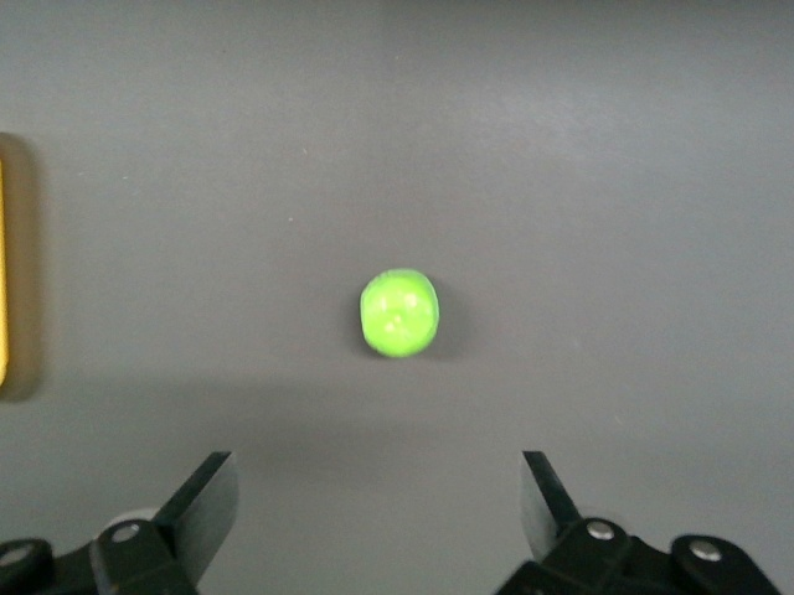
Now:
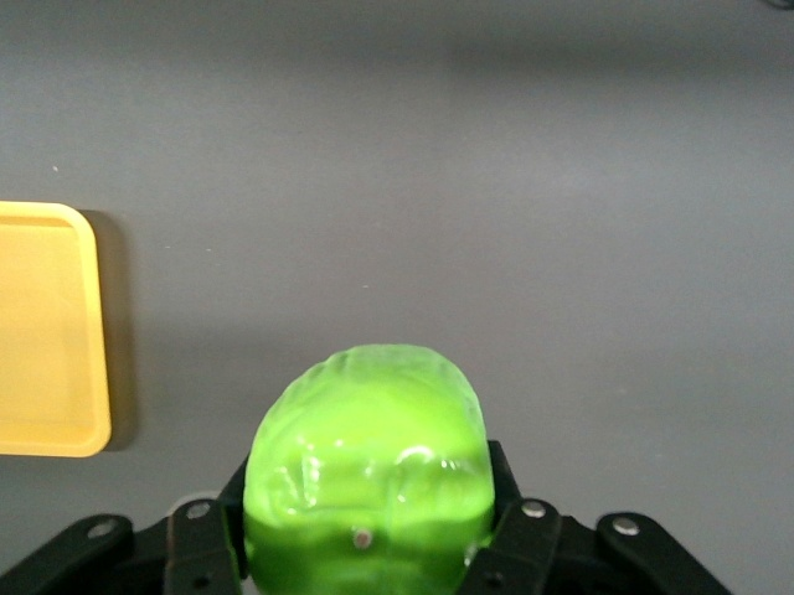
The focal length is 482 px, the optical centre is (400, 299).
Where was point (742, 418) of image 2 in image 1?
[711, 374]
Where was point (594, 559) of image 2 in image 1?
on the gripper
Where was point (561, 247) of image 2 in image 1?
[504, 176]
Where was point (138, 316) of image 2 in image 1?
[47, 249]
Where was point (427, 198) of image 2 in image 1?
[358, 122]
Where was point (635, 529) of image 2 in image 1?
on the gripper
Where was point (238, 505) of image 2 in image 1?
on the gripper
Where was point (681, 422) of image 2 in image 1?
[643, 378]
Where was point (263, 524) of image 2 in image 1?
moved
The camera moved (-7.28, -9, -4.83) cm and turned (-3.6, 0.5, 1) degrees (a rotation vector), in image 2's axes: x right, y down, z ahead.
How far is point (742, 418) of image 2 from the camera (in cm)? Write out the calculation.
Match in image 1: (711, 374)
Lens distortion: small
Corrected for the turn = (711, 374) rotated by (3.6, -0.5, -1) degrees = (704, 338)
Disparity in y = 338 - 418 = -80 px
Pixels from centre = 338 - 299 = 39 px
Depth = (focal length * move down - pixels from centre * move ahead) / disparity = (482 * (-9) - 39 * (-4.83)) / (-80) = (-4338 - (-188.37)) / (-80) = -4149.63 / (-80) = 51.9 cm
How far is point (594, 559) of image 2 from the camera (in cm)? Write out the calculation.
Match in image 1: it moves with the camera, so can't triangulate
Estimated depth ≈ 10.2 cm
